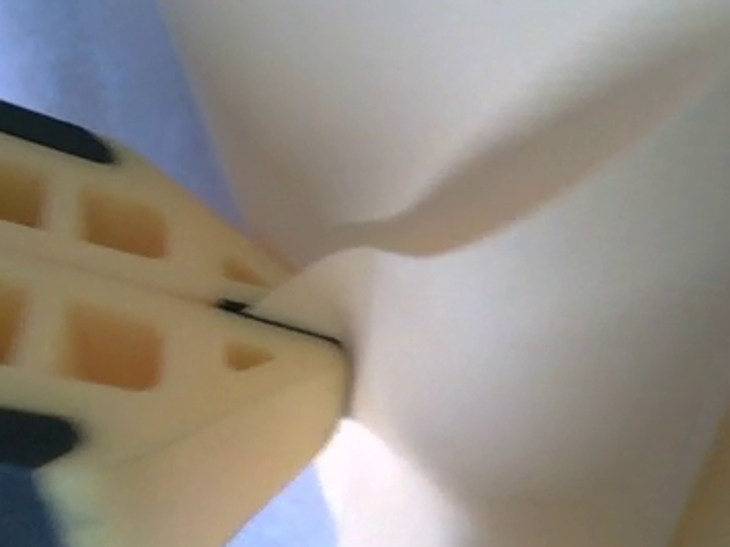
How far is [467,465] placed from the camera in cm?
8.5

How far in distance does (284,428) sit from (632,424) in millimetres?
40

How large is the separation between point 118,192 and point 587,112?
2.22 inches

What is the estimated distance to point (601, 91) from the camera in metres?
0.065

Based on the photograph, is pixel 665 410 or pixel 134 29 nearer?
pixel 665 410

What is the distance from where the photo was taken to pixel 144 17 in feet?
0.399

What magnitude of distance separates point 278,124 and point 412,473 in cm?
4.5

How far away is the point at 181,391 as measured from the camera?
79 mm

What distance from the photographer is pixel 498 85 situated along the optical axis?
2.86 inches

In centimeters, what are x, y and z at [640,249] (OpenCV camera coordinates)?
(2.2, -0.2, 6.4)

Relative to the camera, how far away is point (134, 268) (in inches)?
3.49

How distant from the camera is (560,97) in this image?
6.8cm

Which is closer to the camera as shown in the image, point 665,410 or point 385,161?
point 665,410

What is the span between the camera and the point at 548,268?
72 millimetres

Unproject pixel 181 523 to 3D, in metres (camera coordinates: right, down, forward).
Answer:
(-0.019, 0.025, 0.081)

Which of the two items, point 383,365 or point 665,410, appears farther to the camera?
point 383,365

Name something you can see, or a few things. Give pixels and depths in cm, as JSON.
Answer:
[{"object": "creased panel", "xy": [582, 167], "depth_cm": 6.8}]

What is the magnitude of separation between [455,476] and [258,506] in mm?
24
